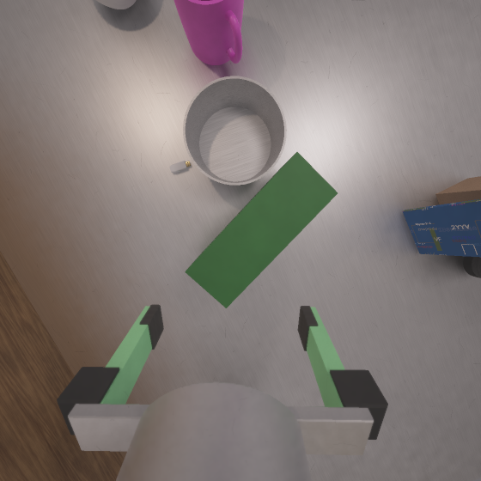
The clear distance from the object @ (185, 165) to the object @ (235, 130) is 0.017 m.
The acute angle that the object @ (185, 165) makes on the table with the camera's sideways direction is 18 degrees.
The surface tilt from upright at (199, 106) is 8 degrees.
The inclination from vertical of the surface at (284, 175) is 90 degrees.
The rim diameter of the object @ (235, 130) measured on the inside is 0.136 m.
